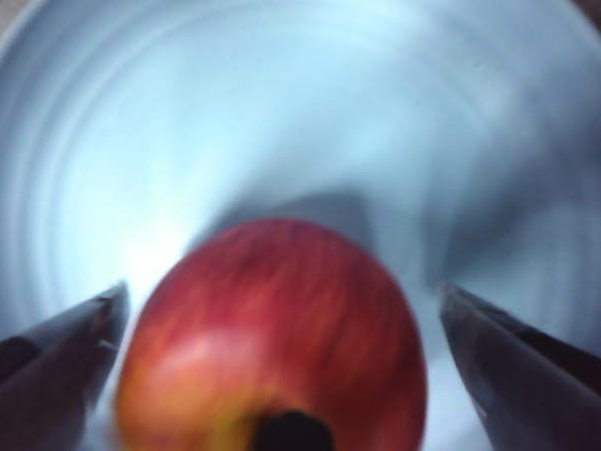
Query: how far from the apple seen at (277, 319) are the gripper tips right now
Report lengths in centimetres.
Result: 5.3
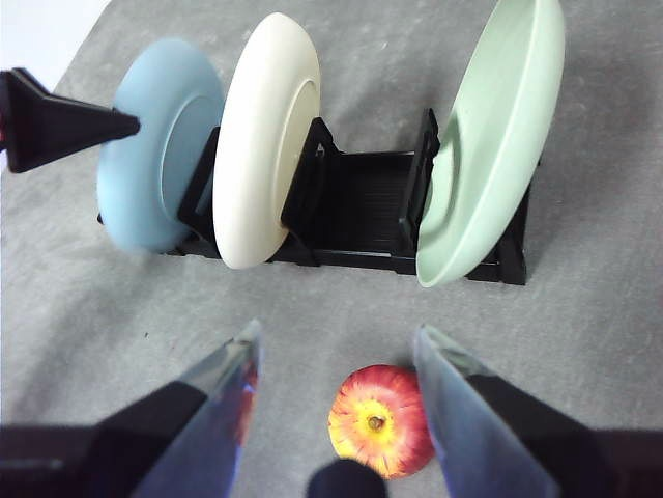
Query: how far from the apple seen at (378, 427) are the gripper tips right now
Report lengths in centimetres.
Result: 17.7
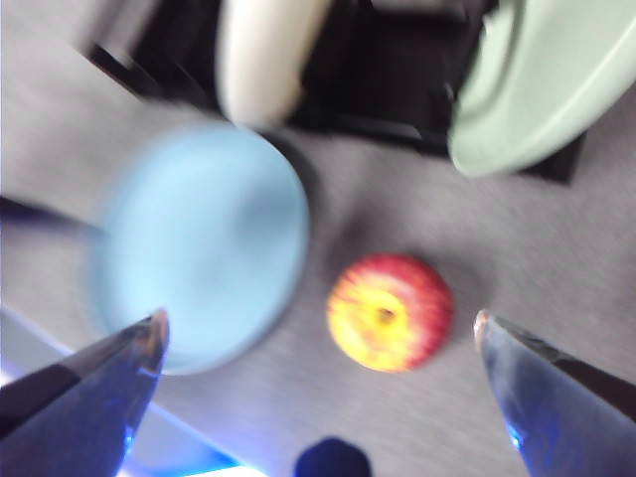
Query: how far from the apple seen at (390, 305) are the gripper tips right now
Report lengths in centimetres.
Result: 11.8
